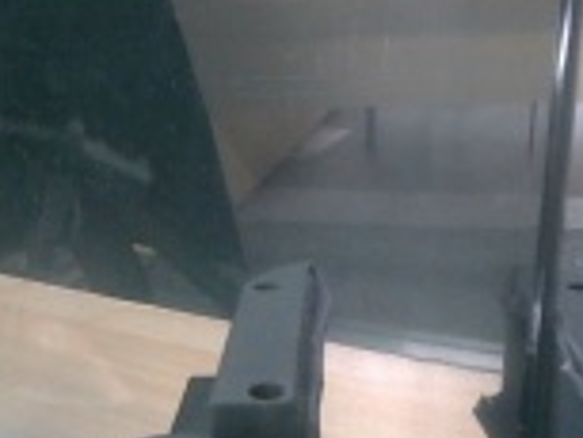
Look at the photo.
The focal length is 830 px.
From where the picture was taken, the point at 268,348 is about 8.3 cm away.
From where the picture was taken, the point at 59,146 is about 18.1 cm away.
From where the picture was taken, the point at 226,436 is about 7.3 cm away.
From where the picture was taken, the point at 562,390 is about 8.2 cm away.
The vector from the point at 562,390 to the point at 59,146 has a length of 12.9 cm.
